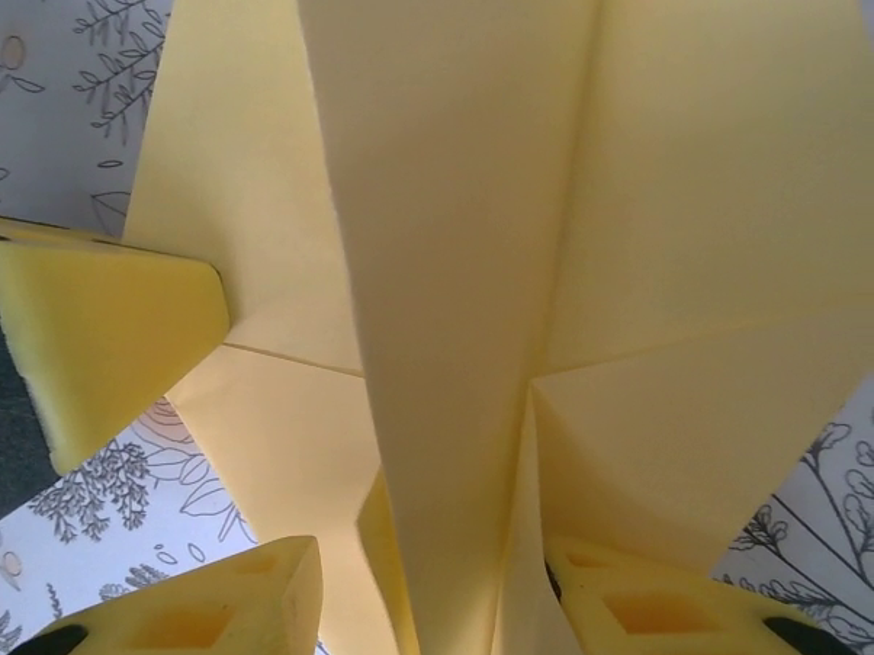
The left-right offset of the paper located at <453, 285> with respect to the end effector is 6 mm to the right.
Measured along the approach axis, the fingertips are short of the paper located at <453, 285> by 22 mm.
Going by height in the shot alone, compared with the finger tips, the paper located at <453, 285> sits higher.
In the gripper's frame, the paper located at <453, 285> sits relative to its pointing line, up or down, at 40 mm up.
